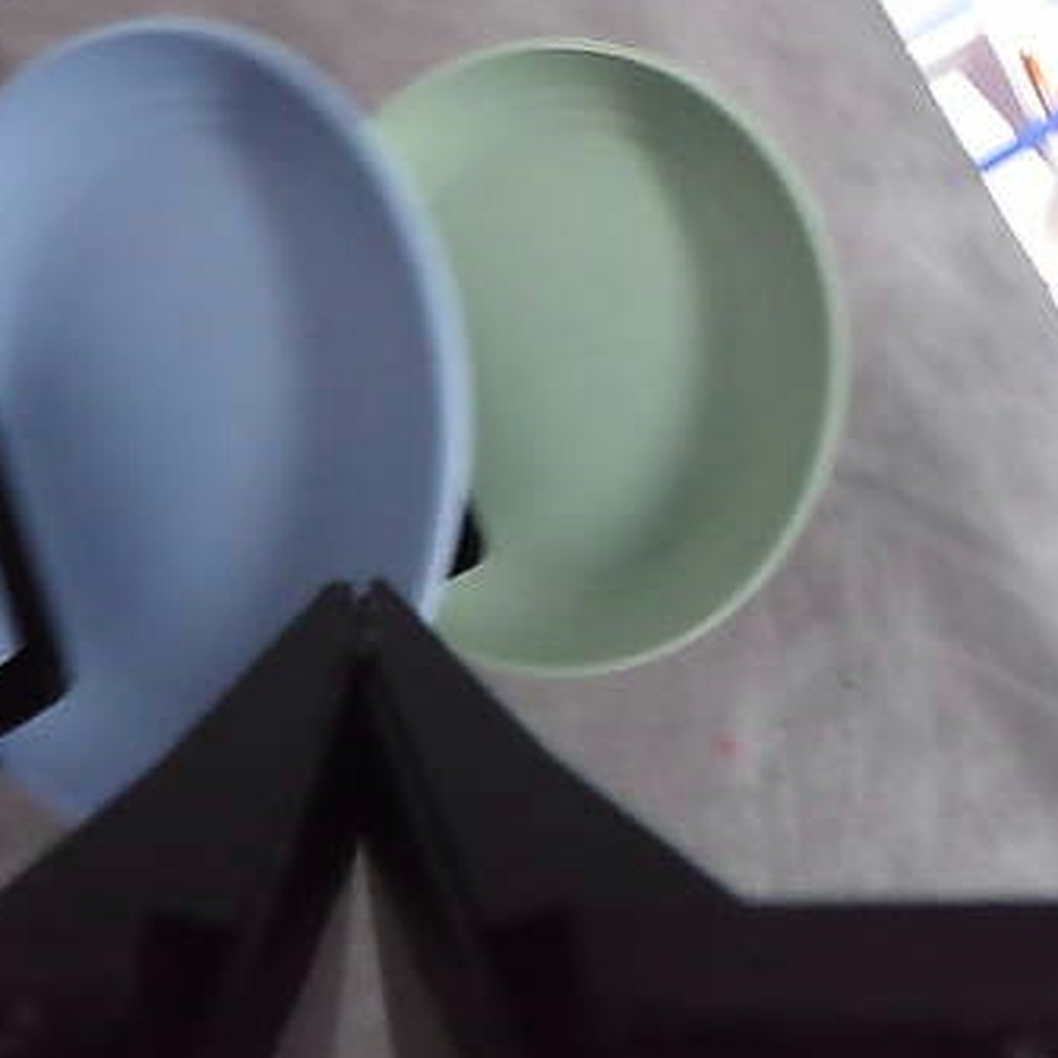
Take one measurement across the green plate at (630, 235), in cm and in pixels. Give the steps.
Actual size ≈ 19.0 cm
Edges: (586, 41), (663, 652)
Apparent size = √((663 − 586)² + (652 − 41)²) = 616 px
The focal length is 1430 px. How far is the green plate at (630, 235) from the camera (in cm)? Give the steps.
Depth = focal length × actual size / apparent size = 1430 × 19.0 / 616 = 44.1 cm
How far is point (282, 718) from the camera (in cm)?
10.2
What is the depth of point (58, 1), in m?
0.560
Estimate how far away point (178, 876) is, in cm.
8.2
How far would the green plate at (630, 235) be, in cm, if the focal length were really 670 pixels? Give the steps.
Depth = focal length × actual size / apparent size = 670 × 19.0 / 616 = 20.7 cm
